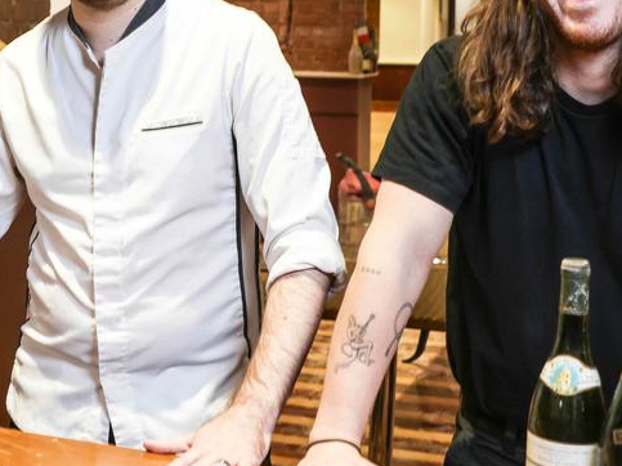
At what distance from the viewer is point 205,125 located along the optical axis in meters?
1.95

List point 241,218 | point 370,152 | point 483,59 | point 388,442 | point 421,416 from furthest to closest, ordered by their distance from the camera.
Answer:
1. point 370,152
2. point 421,416
3. point 388,442
4. point 241,218
5. point 483,59

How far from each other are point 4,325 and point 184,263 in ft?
7.95

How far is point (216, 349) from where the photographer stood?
1980mm

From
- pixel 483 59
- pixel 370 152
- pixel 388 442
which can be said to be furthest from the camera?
pixel 370 152

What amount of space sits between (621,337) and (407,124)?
37 centimetres

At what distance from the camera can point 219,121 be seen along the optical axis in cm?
195

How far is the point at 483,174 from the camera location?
173 cm

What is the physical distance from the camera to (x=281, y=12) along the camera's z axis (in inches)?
388

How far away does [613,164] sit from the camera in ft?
5.48

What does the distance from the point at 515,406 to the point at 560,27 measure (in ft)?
1.56

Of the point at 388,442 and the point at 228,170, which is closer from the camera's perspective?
the point at 228,170

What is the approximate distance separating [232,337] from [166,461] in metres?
0.44

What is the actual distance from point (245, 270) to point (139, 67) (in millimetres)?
349

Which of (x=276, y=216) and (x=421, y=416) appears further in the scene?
(x=421, y=416)

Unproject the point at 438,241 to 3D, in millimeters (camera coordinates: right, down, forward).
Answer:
(160, 10, 1709)

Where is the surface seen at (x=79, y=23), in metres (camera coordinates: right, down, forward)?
(-0.36, -0.32, 1.99)

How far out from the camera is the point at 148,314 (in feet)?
6.36

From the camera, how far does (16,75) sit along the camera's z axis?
79.8 inches

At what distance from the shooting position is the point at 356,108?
955 centimetres

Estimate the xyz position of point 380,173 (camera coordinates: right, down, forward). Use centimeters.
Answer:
(9, -8, 176)

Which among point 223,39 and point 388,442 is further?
point 388,442

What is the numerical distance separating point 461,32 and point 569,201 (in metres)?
0.29
